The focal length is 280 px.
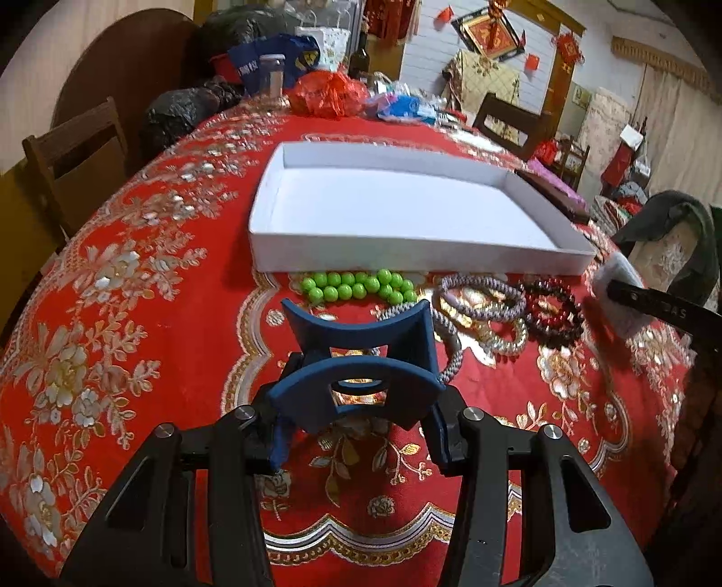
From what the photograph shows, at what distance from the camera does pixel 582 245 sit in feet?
0.780

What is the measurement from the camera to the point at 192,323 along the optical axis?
15.1 cm

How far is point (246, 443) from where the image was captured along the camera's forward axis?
67 millimetres

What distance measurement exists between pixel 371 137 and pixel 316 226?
35.2cm

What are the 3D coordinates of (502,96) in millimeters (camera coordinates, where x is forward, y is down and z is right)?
(2082, -2109, 1544)

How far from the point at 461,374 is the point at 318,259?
0.116m

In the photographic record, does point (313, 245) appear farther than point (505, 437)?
Yes

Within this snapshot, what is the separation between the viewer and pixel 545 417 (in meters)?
0.130

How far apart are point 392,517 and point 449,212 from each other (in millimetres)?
278

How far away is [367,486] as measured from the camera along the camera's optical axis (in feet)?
0.339

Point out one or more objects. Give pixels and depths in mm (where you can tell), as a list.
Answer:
- dark red bead bracelet (553, 307)
- red tablecloth (136, 316): 146 mm

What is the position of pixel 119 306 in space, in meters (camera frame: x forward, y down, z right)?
(0.149, 0.008, -0.175)

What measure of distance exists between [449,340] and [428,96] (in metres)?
1.245

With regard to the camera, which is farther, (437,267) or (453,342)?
(437,267)

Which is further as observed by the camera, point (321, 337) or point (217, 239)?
point (217, 239)

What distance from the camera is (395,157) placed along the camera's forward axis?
33.3 cm

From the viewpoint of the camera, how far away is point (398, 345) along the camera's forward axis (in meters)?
0.104

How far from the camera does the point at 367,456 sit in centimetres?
11.3
